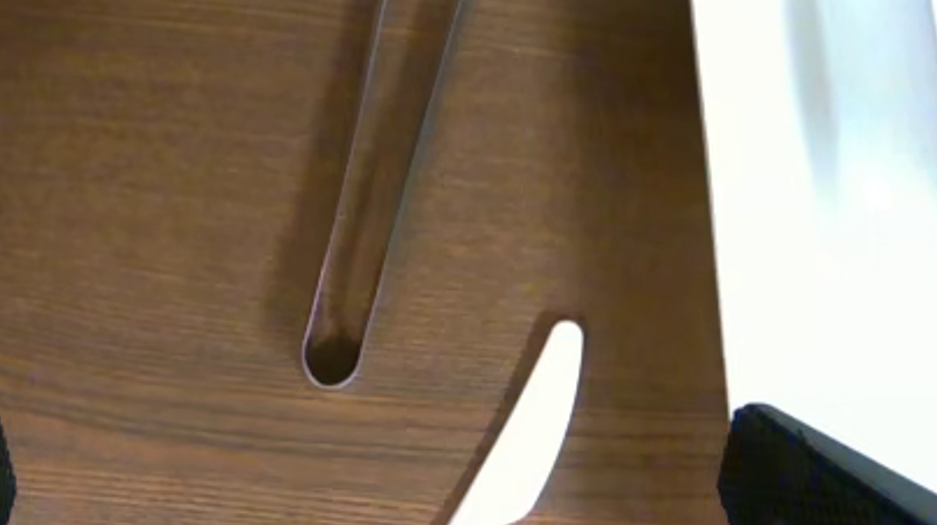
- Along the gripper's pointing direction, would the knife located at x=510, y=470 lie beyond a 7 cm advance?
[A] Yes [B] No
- A
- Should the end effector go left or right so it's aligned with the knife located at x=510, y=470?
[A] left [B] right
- B
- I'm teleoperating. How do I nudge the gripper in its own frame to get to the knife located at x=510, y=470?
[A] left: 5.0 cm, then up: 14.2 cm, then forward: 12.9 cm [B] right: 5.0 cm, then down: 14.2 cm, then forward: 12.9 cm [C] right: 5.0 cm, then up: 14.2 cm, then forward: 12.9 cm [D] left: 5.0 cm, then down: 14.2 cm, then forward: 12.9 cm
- B
